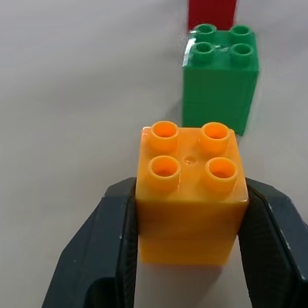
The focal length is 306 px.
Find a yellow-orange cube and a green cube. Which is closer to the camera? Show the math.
Yellow-orange cube: at (187, 191), depth ≈ 8.3 cm
Green cube: at (221, 76), depth ≈ 12.9 cm
Compare the depths: 8.3 < 12.9
Closer: yellow-orange cube
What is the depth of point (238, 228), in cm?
9.0
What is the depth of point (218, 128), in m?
0.096
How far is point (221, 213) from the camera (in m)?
0.085
